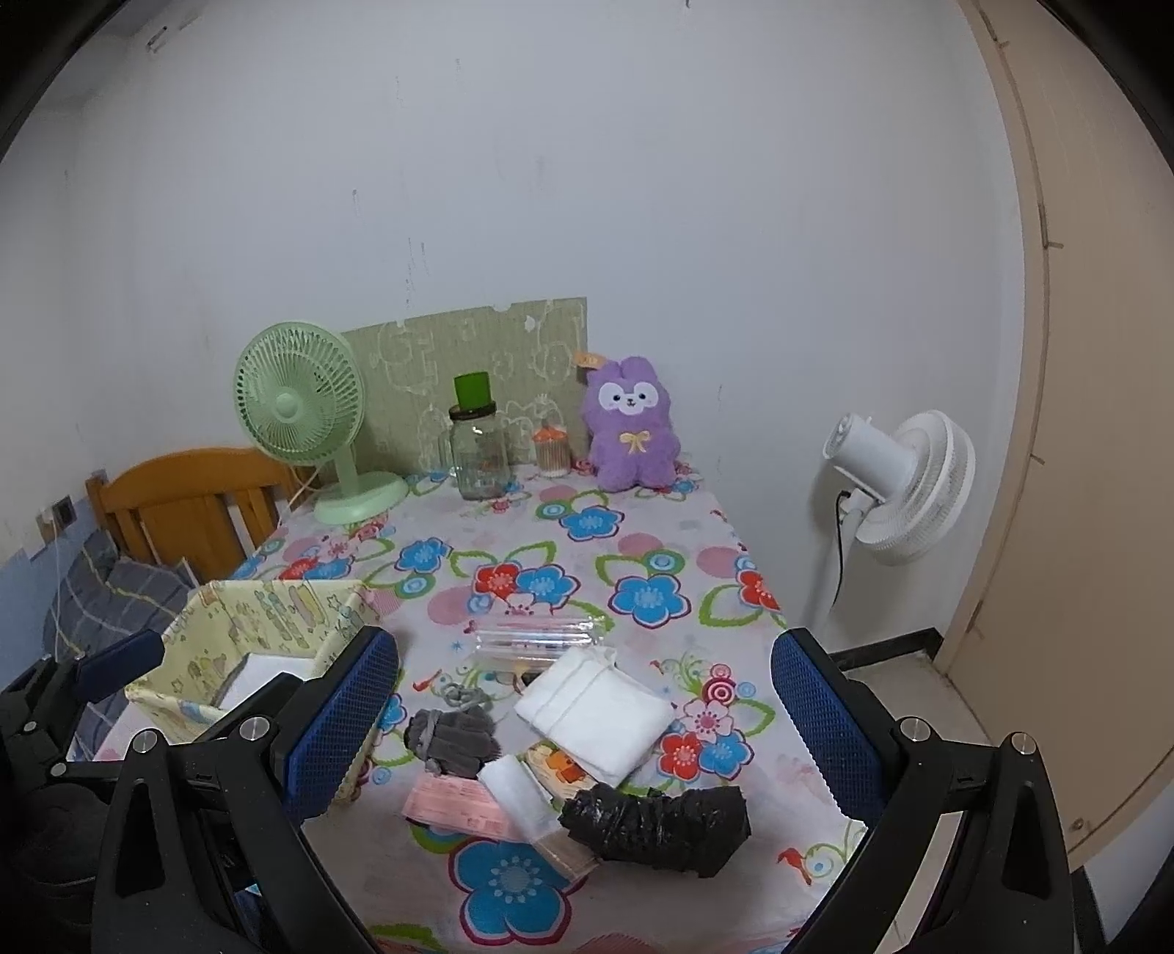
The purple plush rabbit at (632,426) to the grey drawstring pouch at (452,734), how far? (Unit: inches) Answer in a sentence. The distance separating the purple plush rabbit at (632,426) and the grey drawstring pouch at (452,734) is roughly 19.6in.
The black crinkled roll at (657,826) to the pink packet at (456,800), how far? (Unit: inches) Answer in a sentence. The distance separating the black crinkled roll at (657,826) and the pink packet at (456,800) is roughly 5.2in.
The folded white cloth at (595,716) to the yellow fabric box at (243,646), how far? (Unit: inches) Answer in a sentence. The distance separating the folded white cloth at (595,716) and the yellow fabric box at (243,646) is roughly 14.5in.
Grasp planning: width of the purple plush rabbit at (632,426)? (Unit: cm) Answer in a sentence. The purple plush rabbit at (632,426) is approximately 12.7cm in width.
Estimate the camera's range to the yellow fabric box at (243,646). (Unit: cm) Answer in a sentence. From where the picture was taken, the yellow fabric box at (243,646) is about 35.1cm away.
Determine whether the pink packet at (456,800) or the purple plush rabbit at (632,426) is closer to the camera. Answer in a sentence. Comparing the pink packet at (456,800) with the purple plush rabbit at (632,426), the nearer to the camera is the pink packet.
